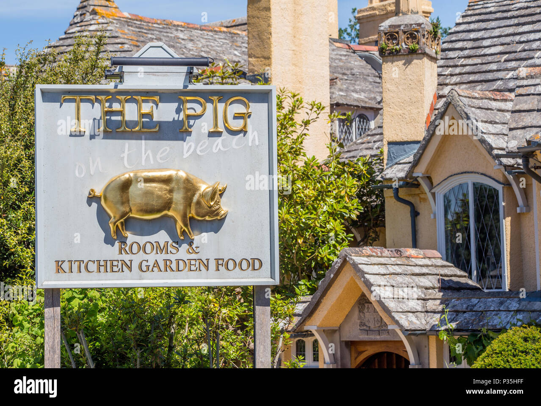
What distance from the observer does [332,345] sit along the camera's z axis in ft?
41.8

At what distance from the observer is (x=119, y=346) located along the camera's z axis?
11526mm

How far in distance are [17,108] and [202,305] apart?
16.1 ft

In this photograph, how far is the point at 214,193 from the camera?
8.55 metres

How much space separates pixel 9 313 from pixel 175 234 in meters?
4.39

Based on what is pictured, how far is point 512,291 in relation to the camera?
12.1 m

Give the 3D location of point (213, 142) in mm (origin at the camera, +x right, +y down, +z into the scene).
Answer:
(-609, -647, 8702)

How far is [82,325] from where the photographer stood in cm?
1110

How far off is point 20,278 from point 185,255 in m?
5.37

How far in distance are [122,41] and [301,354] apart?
342 inches

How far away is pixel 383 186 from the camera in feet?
47.0

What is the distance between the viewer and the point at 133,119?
8583 millimetres

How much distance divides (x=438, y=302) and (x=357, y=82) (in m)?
13.0

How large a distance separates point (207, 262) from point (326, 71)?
9.67 m

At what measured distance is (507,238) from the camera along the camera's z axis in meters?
12.3

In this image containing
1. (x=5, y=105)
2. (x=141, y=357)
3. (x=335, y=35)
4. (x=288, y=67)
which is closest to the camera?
(x=141, y=357)

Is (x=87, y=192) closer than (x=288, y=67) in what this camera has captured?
Yes

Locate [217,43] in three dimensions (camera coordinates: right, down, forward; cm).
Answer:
(-146, -442, 2261)

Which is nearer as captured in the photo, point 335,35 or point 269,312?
point 269,312

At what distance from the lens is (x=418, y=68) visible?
14.5 metres

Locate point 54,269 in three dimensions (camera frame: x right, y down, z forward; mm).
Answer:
(-2229, 688, 8370)

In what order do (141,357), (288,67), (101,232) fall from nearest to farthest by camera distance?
1. (101,232)
2. (141,357)
3. (288,67)

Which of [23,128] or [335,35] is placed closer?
[23,128]
